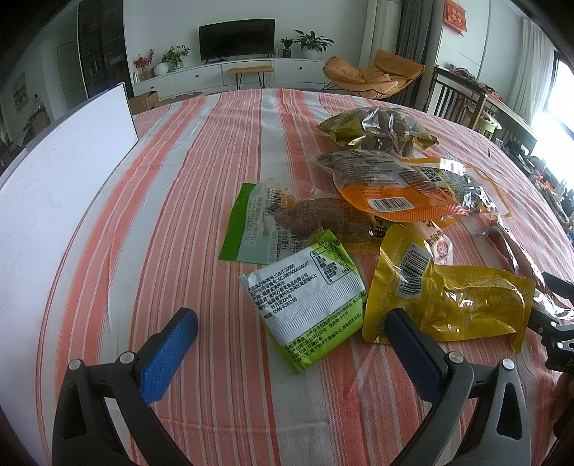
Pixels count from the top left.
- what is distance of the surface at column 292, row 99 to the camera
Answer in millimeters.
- 332 millimeters
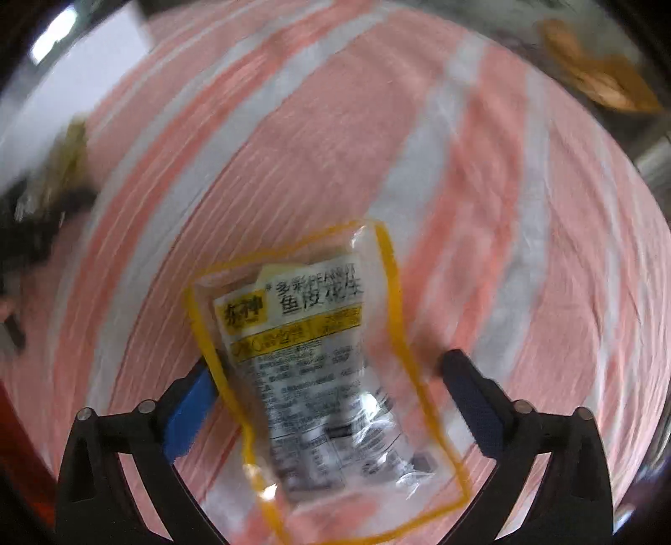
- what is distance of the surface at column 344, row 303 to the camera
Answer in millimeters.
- 85 millimeters
